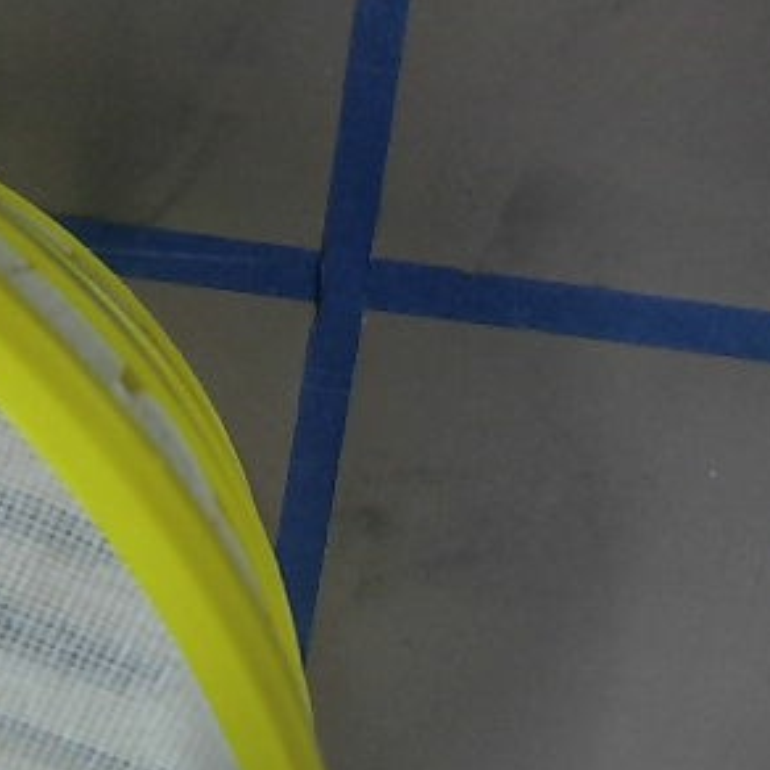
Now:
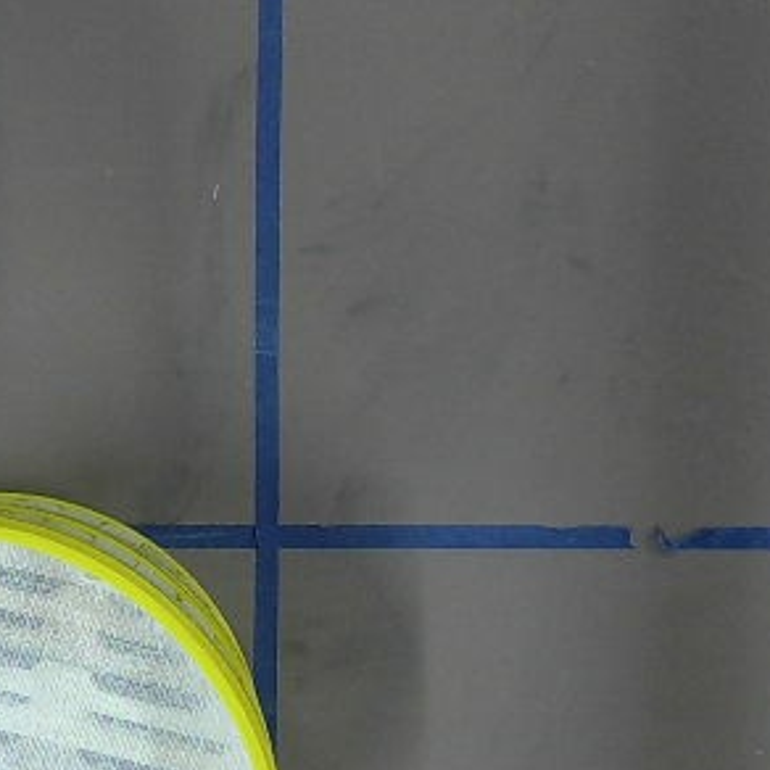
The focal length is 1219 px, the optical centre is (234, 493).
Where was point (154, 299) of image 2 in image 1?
out of view
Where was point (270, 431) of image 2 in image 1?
[382, 42]
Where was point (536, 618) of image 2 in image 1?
out of view
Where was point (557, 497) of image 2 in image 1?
out of view
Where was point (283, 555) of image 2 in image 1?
[369, 323]
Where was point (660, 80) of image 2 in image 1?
out of view
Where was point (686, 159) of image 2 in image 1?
out of view
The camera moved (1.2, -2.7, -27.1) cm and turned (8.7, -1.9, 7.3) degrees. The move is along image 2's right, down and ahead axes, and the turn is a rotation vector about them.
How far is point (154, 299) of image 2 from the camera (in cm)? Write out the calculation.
Same point in image 1: out of view, so can't triangulate
Depth by eye: about 50.4 cm
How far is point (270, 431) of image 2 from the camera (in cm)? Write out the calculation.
Same point in image 1: (382, 42)
Lens distortion: small
Without the rotation = (382, 42) rotated by (-8.7, 1.9, -7.3) degrees = (371, 224)
Shift in y = 224 - 431 = -207 px
Pixels from centre = 224 - 493 = -269 px
Depth = (focal length * move down - pixels from centre * move ahead) / shift = (1219 * (-2.7) - (-269) * (-27.1)) / (-207) = (-3291.3 - 7289.9) / (-207) = -10581.2 / (-207) = 51.1 cm
